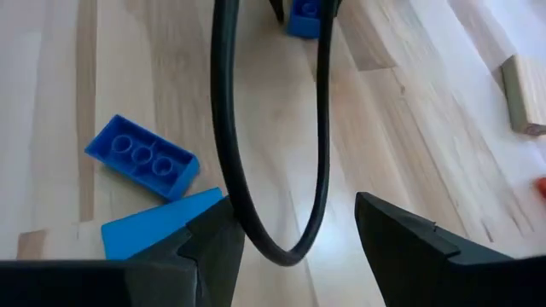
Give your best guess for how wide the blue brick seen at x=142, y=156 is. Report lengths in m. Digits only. 0.03
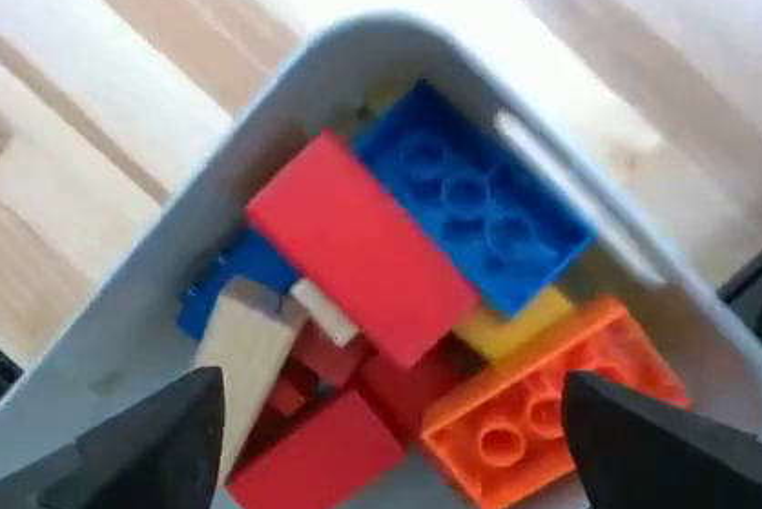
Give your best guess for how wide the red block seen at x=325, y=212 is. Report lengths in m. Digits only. 0.03
